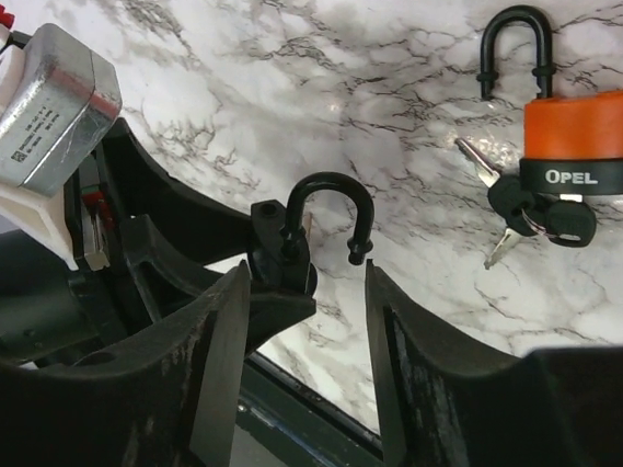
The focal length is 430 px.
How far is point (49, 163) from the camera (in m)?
0.125
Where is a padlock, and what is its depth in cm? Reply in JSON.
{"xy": [578, 138], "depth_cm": 18.2}
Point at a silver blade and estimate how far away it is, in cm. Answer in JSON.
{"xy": [488, 172], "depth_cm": 23.1}
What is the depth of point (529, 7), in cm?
18.7
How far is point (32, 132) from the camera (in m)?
0.118
